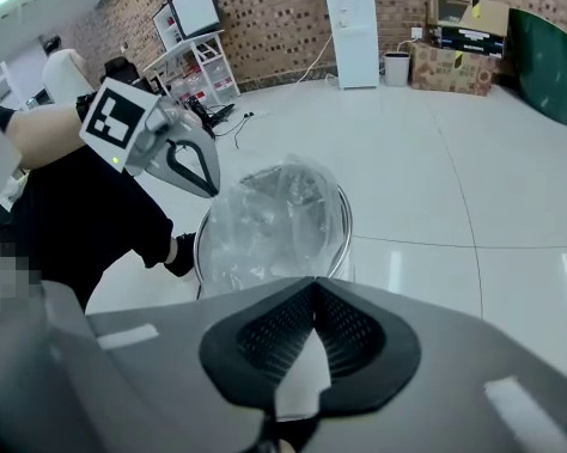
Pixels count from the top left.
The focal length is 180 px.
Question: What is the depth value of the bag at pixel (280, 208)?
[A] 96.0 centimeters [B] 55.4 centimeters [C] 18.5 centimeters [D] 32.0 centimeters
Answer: D

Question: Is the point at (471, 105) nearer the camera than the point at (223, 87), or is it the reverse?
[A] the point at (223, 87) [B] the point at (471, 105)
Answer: B

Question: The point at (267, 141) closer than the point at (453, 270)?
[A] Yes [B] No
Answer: B

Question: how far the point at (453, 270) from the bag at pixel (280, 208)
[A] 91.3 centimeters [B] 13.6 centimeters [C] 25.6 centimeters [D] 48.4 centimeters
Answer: D

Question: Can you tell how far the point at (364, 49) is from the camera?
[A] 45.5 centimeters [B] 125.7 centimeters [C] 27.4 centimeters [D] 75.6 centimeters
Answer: D

